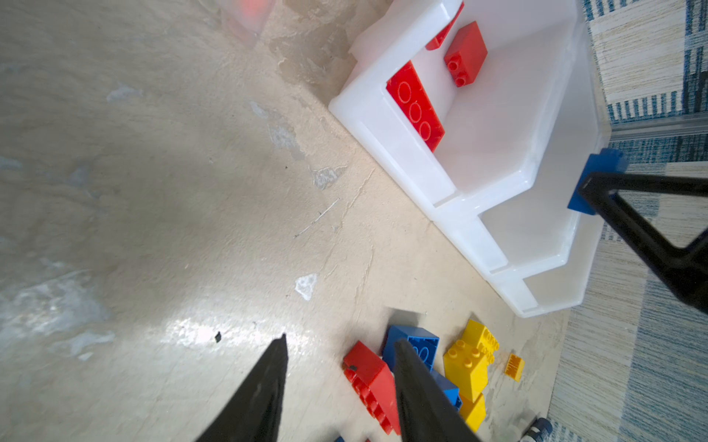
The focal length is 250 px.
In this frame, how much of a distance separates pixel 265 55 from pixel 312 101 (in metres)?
0.035

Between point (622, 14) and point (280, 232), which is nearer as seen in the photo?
point (280, 232)

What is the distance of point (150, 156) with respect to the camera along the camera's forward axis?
11.5cm

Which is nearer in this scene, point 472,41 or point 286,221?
point 286,221

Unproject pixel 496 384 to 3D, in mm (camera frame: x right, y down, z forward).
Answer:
(240, 245, 378)

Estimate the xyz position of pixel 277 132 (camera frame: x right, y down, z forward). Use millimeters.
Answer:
(-37, -45, 148)

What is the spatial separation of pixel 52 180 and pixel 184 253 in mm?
55

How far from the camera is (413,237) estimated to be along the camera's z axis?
9.02 inches

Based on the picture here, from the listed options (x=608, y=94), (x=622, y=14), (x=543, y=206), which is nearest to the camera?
(x=543, y=206)

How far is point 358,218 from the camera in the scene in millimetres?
189

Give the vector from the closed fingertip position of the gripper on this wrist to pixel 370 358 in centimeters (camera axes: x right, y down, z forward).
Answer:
(2.4, 5.0, 9.1)

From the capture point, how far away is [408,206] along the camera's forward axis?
220 mm

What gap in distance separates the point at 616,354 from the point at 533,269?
585 millimetres

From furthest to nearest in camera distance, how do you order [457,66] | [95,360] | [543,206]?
1. [543,206]
2. [457,66]
3. [95,360]

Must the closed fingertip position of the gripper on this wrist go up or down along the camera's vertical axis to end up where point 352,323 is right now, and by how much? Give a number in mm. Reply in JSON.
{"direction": "down", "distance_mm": 31}

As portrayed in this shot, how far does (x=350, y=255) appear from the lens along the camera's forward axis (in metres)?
0.189

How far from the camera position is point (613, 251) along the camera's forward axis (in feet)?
2.005

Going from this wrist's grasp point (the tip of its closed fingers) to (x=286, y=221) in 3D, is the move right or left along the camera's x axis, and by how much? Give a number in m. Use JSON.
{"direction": "left", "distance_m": 0.033}

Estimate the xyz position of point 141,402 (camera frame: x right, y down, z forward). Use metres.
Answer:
(-0.098, 0.088, 0.123)

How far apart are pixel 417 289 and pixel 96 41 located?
0.855 ft

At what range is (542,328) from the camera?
1.565 ft

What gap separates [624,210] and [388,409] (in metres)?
0.203

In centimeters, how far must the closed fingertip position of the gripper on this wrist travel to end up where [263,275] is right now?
7.5

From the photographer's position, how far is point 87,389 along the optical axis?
0.364ft

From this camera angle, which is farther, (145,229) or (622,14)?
(622,14)

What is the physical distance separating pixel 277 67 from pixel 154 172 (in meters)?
0.084

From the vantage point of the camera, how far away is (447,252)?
0.262m
